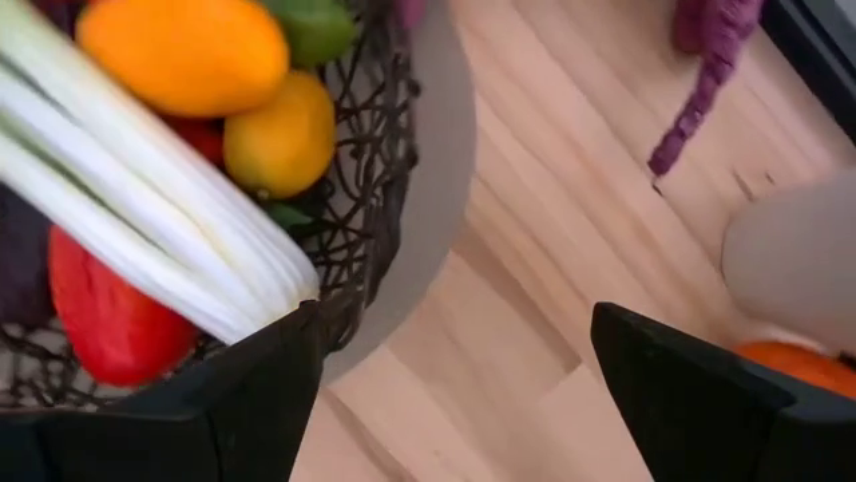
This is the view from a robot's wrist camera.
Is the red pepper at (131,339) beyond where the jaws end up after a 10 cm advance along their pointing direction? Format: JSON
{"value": false}
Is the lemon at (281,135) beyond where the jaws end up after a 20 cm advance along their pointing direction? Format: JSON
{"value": false}
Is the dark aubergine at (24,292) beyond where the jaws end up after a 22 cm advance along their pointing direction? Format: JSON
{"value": false}
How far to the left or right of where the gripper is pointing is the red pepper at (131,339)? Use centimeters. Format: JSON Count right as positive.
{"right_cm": -14.3}
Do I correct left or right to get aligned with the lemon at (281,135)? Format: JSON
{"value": "left"}
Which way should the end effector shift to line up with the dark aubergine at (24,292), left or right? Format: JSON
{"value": "left"}
